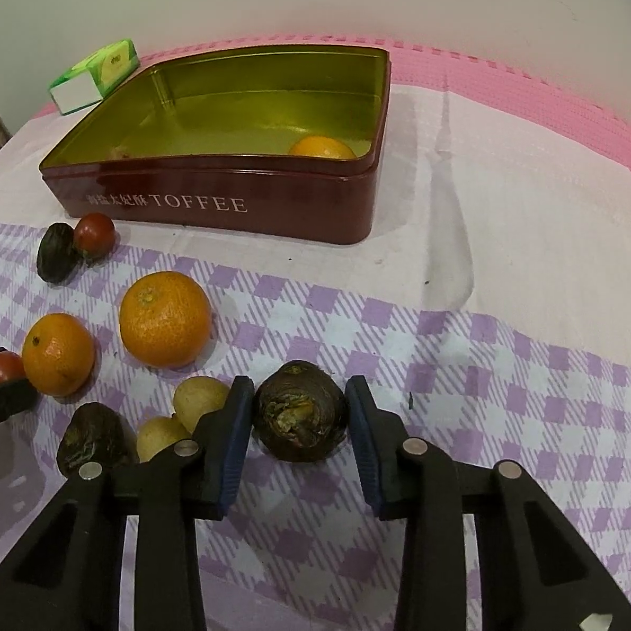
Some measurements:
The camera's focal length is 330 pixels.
### If the dark wrinkled fruit near (299, 407) tows the orange near (166, 313) behind it, which way is the pair heading in the image, left or right? Format: JSON
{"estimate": "right"}

### Which image half, right or left, should the arm drop a lid in so it is on the other side from the orange near (166, 313)? Format: JSON
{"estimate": "right"}

### In a horizontally mirrored copy of this shot, the red tomato near (95, 230) sits on which side of the dark wrinkled fruit near (299, 407), left or right? Format: JSON
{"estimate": "right"}

### To push the red tomato near (95, 230) off the farther of the photo's left and right edges, which side of it do I poke, left or right? Format: JSON
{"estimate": "left"}

### Rebuilding this photo as paper cutout layers, should the red tomato near (95, 230) be placed in front of the dark wrinkled fruit near (299, 407)? Format: JSON
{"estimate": "no"}

### Reading the picture as a north-up map, is the dark wrinkled fruit near (299, 407) further north than the red tomato near (95, 230)? Format: JSON
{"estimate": "no"}

